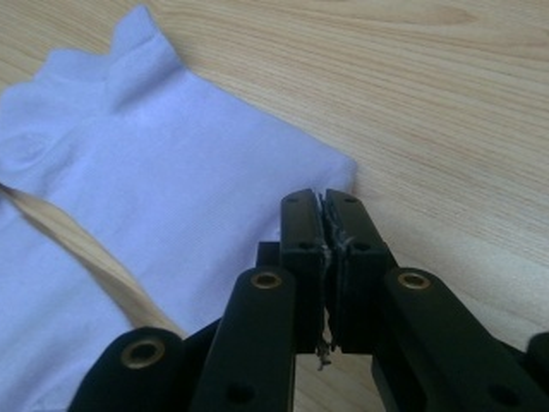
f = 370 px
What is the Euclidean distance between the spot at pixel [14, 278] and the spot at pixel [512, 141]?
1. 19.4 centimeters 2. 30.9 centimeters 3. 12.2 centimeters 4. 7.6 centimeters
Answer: 1
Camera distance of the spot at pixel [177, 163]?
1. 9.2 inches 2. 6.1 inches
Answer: 2
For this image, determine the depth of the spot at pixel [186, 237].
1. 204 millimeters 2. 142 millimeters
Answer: 2
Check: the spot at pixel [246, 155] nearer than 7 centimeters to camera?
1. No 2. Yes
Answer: 1
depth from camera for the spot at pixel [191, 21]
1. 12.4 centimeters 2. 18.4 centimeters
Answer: 2
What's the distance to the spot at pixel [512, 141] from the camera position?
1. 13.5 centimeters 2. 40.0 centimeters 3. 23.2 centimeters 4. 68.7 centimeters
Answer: 1
